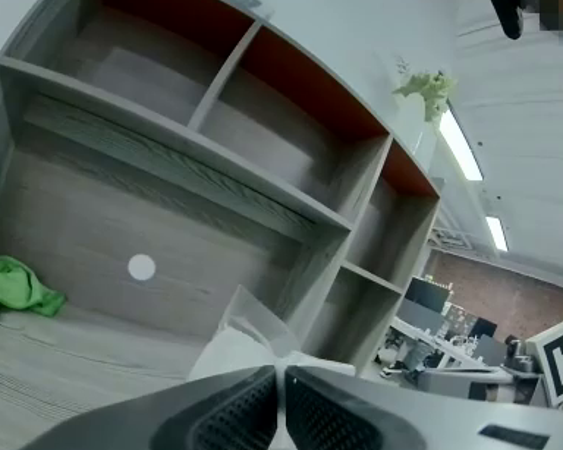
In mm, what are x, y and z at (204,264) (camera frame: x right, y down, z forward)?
(-150, 74, 409)

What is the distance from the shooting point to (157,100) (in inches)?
13.46

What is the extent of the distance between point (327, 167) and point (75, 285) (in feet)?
1.874

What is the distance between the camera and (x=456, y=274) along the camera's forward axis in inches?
169.34

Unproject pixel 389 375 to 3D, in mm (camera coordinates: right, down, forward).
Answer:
(1416, 1890, 2268)

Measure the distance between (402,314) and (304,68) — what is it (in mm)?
2698

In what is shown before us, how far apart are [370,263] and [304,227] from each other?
0.261m

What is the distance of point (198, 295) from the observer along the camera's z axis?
1.335ft

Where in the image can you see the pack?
(249,343)

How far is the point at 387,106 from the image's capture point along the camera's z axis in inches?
22.79

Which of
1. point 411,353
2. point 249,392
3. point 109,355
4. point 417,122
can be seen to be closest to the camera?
point 249,392

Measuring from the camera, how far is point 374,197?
0.585 meters

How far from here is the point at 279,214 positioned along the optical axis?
452 mm

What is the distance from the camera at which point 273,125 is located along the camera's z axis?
0.444m

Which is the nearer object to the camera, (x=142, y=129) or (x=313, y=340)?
(x=142, y=129)

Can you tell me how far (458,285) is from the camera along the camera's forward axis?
4180mm

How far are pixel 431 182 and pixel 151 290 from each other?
0.665m

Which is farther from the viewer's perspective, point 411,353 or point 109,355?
point 411,353
